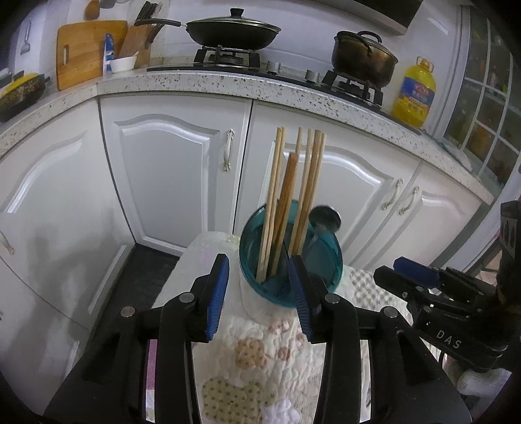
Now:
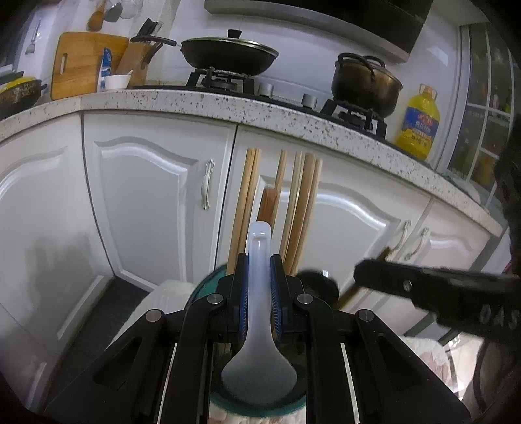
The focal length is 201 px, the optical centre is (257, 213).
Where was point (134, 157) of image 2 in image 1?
[158, 132]
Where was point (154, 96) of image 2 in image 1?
[176, 78]
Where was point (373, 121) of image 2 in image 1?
[370, 90]
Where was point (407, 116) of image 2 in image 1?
[404, 85]
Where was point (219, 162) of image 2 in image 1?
[238, 131]
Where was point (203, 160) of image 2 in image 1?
[224, 130]
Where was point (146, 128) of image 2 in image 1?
[168, 105]
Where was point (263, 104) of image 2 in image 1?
[276, 83]
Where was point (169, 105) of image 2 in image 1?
[191, 86]
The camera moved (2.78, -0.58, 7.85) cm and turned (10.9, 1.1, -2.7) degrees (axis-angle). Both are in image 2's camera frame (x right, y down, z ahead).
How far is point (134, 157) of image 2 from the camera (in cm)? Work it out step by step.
Same point in image 1: (158, 132)
Lens distortion: too large to triangulate
Estimated depth ≈ 38.0 cm
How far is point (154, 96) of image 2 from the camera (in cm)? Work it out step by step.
Same point in image 1: (176, 78)
Lens distortion: too large to triangulate
Estimated depth ≈ 28.6 cm
